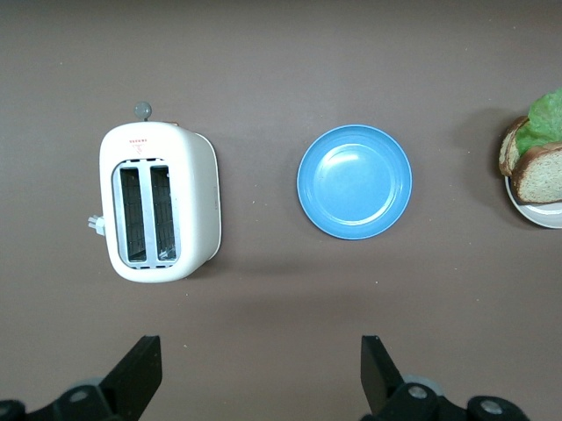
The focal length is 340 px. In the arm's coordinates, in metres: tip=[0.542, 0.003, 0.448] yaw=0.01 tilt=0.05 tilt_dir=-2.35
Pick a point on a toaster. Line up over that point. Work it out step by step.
Toaster: at (159, 224)
Spot straight below the gripper: (286, 218)
Error right in the picture: about -0.177 m
Error up in the picture: about 0.013 m
Picture right, in the arm's axes = (cos(yaw), sin(yaw)) = (cos(0.01), sin(0.01)) = (1.000, 0.010)
Picture up, in the arm's axes = (-sin(yaw), cos(yaw)) = (-0.010, 1.000)
Move = error right * picture right + error up * picture up = -0.177 * (1.000, 0.010) + 0.013 * (-0.010, 1.000) = (-0.177, 0.011) m
New position = tip + move = (0.542, 0.003) + (-0.177, 0.011) = (0.365, 0.014) m
Distance to move = sqrt((-0.177)^2 + 0.011^2) = 0.177 m
Lined up already (within 0.02 m)? 0.177 >= 0.02, so no
